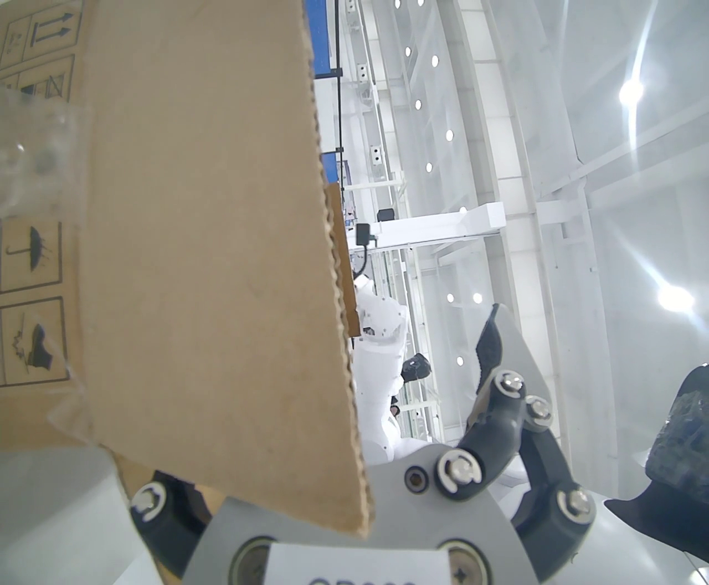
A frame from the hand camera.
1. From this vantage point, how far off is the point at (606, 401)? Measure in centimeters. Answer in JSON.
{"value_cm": 418.2}
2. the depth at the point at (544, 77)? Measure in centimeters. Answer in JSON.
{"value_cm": 409.6}
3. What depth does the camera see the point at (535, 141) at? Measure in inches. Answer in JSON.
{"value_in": 178.0}
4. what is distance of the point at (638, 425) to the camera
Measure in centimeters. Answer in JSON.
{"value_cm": 378.7}
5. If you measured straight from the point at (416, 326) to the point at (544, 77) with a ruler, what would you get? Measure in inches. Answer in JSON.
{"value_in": 222.5}
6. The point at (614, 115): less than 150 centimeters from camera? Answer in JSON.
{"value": false}
